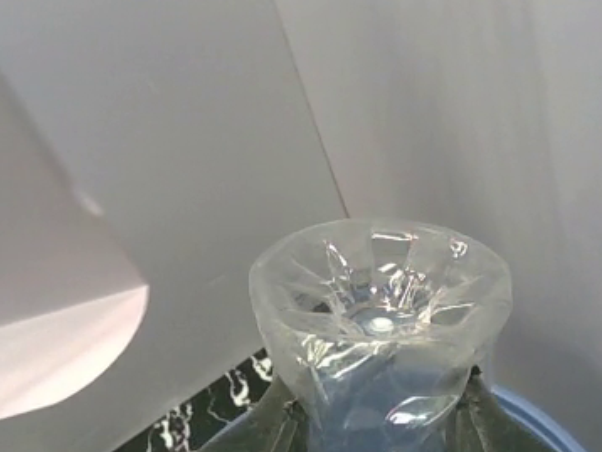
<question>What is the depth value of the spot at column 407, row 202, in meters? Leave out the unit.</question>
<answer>0.511</answer>
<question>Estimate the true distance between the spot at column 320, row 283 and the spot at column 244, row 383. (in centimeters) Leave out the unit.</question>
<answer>60.2</answer>
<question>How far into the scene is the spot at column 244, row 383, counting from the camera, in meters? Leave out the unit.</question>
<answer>0.735</answer>
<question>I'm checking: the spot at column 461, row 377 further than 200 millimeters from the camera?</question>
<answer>no</answer>
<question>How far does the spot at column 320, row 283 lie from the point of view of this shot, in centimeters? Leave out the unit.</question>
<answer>15.9</answer>
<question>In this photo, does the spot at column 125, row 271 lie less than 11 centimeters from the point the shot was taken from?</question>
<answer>no</answer>
